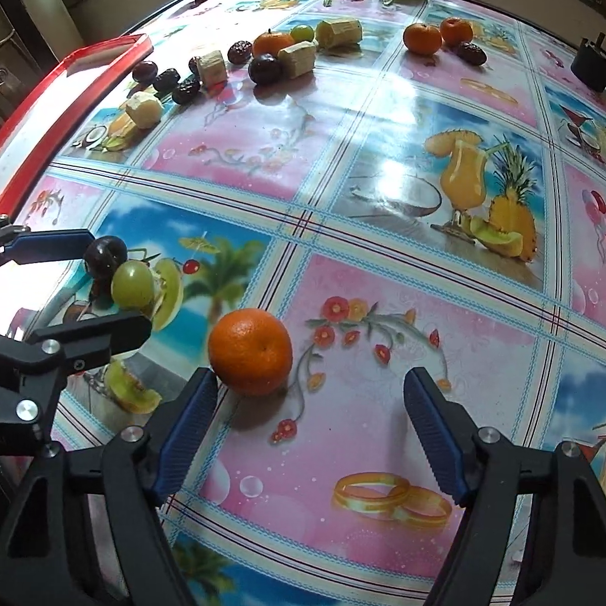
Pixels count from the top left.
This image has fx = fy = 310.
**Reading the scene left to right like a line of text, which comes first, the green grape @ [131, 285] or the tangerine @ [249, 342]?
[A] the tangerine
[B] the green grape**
[B] the green grape

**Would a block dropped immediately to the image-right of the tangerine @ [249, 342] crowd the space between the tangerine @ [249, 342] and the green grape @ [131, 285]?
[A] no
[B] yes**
[A] no

